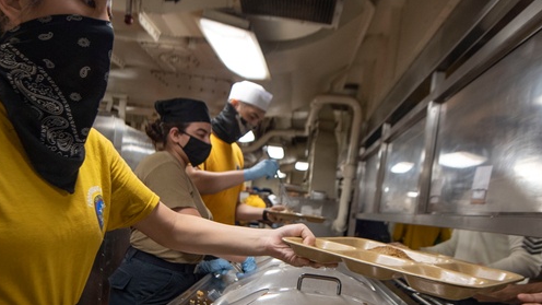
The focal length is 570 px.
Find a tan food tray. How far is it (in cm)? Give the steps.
Location: (405, 266)
Endpoints: (285, 239), (521, 279)
Span in pixels = sqrt((521 - 285)^2 + (279 - 239)^2) = 239 px
Real span ≈ 40.8 cm
Distance = focal length * real span / span in pixels = 570 * 40.8 / 239 = 97.3 cm
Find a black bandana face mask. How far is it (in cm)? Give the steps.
Location: (54, 90)
Endpoints: (51, 184), (56, 15)
Span in pixels = sqrt((56 - 51)^2 + (184 - 15)^2) = 169 px
Real span ≈ 22.7 cm
Distance = focal length * real span / span in pixels = 570 * 22.7 / 169 = 76.6 cm
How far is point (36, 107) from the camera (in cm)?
75.9
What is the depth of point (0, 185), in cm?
72.6
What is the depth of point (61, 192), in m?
0.803
